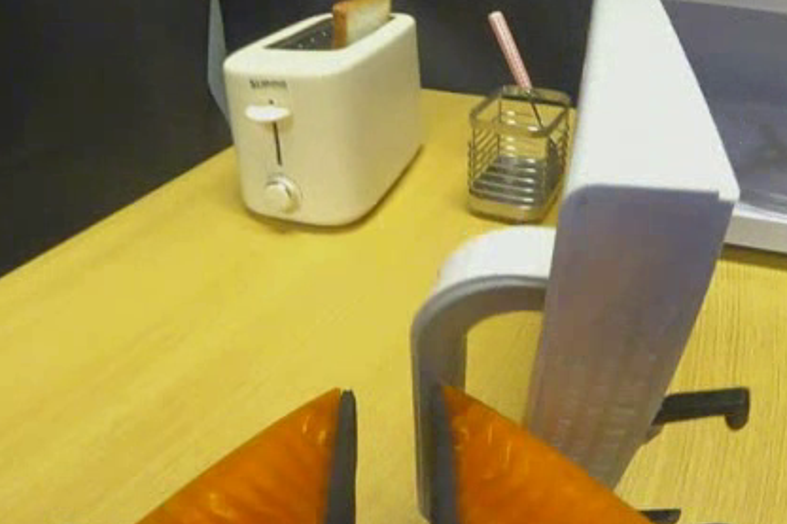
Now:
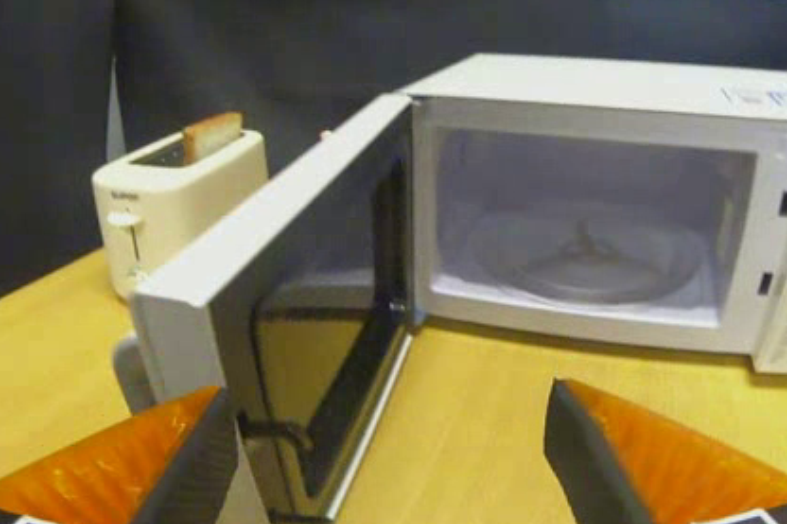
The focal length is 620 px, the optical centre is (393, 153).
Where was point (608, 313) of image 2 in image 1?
out of view
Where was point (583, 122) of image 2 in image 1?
out of view
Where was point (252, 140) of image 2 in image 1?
[404, 23]
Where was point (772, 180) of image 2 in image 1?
out of view
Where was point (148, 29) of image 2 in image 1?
out of view
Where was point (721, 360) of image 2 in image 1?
out of view
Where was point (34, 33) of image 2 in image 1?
out of view
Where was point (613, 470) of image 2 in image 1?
on the gripper
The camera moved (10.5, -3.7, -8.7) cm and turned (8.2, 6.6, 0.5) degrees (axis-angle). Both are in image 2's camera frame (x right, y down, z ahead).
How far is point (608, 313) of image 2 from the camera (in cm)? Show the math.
In image 1: out of view, so can't triangulate
Depth by eye ~ 47.9 cm
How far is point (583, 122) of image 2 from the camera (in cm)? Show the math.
In image 1: out of view, so can't triangulate
Depth by eye ~ 44.0 cm
